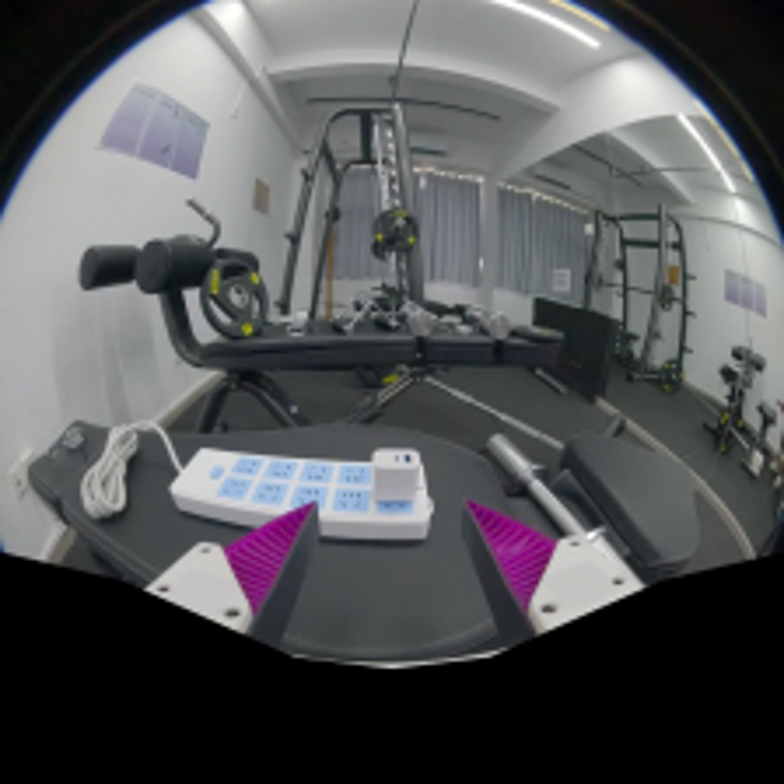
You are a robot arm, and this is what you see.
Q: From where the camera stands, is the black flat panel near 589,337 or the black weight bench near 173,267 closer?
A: The black weight bench.
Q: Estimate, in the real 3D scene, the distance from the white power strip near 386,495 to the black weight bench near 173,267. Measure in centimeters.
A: Roughly 71.3 cm.
